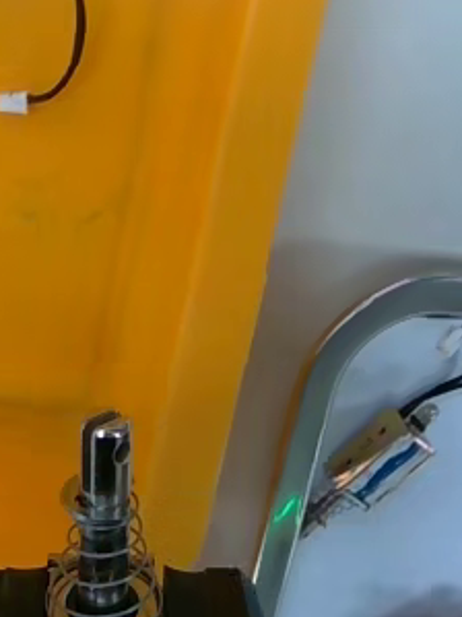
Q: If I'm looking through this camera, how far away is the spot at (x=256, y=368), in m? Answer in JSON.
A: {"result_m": 0.261}
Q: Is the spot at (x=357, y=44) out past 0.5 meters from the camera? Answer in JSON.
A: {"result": false}
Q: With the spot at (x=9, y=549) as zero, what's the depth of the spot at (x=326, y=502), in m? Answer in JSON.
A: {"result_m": 0.085}
